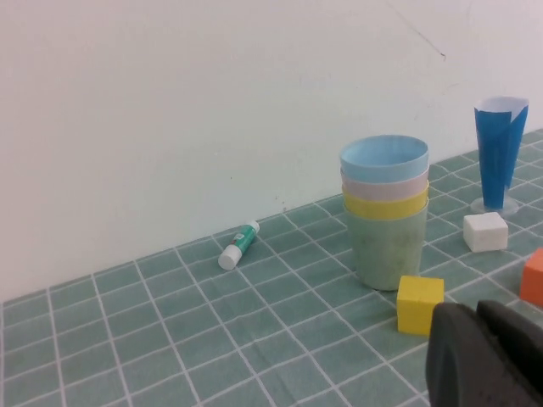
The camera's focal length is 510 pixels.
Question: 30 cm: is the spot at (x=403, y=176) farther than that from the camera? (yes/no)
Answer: yes

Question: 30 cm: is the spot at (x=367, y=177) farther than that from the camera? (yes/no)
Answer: yes

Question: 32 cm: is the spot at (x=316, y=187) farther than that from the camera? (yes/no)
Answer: yes

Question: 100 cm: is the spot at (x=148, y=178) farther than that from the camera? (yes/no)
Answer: no

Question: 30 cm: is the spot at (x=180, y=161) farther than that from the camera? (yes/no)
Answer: yes

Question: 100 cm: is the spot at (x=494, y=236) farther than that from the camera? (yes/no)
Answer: no

